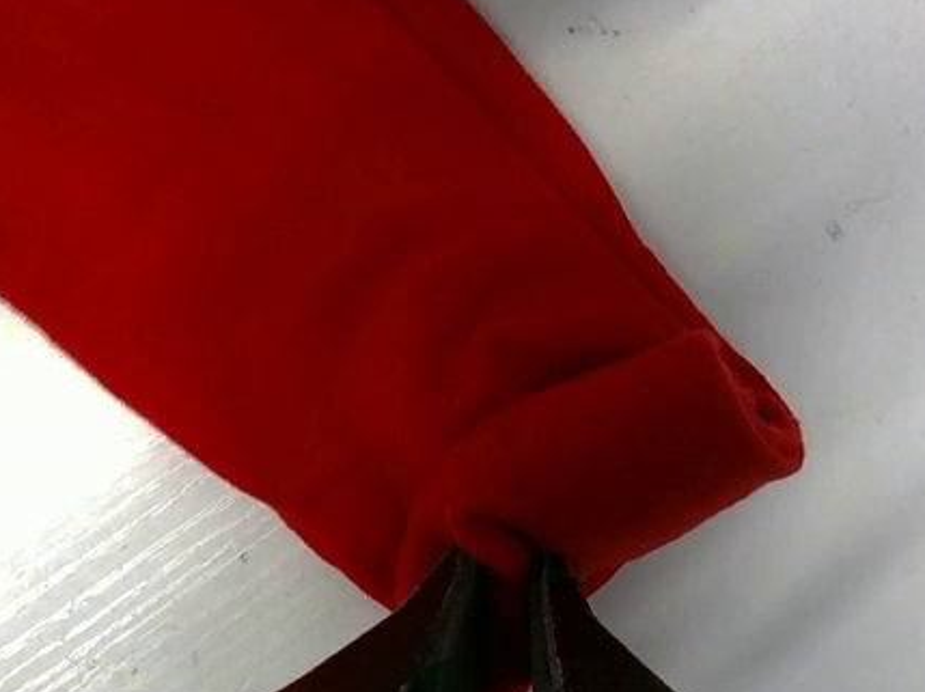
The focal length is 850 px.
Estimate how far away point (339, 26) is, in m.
0.138
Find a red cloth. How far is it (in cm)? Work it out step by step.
Position in the image: (259, 175)
Edges: (156, 423), (478, 18)
Span in pixels = sqrt((478 - 156)**2 + (423 - 18)**2) = 517 px
Real span ~ 8.9 cm
Distance = focal length * real span / span in pixels = 850 * 8.9 / 517 = 14.6 cm
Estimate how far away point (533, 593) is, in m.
0.128
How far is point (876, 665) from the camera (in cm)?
18.5
